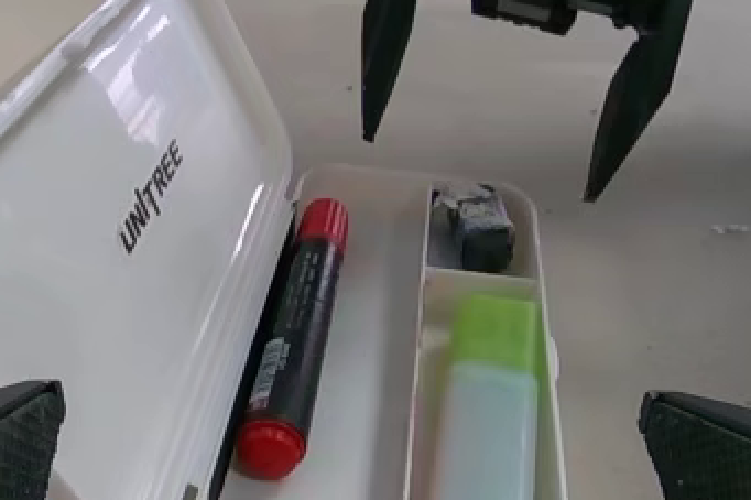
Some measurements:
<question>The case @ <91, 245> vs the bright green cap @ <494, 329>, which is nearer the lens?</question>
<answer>The case.</answer>
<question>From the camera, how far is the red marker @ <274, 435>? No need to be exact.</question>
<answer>Roughly 21cm.</answer>
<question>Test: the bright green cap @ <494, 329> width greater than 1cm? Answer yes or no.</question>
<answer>Yes.</answer>
